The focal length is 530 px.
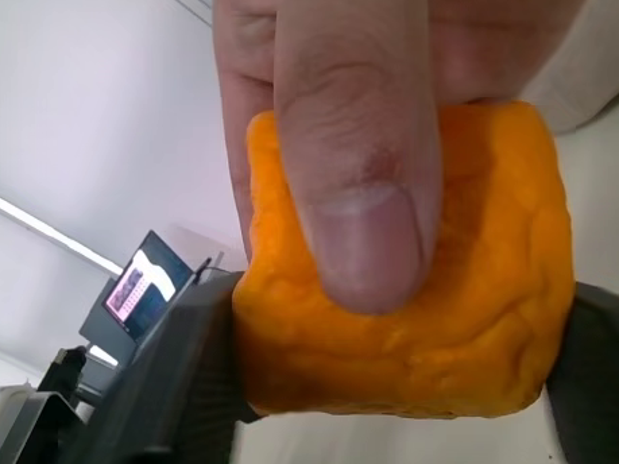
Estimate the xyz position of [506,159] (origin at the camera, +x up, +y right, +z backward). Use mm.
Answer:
(11, 31, -85)

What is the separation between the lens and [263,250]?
0.084m

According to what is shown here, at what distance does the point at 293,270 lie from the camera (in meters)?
0.081

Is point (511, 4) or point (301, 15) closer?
point (301, 15)

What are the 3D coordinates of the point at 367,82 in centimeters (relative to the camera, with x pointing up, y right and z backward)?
(2.0, 0.8, -7.2)

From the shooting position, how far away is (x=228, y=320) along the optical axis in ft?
0.271

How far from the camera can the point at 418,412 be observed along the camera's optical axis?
0.083 metres

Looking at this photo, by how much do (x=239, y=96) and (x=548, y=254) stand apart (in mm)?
77

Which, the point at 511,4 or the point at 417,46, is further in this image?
the point at 511,4

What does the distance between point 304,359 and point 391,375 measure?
0.014 metres

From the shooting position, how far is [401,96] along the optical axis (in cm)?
7.3

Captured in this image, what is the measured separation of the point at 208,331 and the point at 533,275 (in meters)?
0.049

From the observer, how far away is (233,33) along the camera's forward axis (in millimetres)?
117

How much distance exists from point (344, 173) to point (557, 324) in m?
0.042

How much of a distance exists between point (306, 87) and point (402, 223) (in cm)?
2.3

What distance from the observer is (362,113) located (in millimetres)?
69

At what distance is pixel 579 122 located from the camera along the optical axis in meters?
0.383

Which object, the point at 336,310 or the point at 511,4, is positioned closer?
the point at 336,310

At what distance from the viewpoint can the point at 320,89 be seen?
71 mm

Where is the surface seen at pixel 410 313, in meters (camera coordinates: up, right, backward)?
(-0.012, 0.015, -0.079)

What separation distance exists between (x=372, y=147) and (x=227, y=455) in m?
0.048
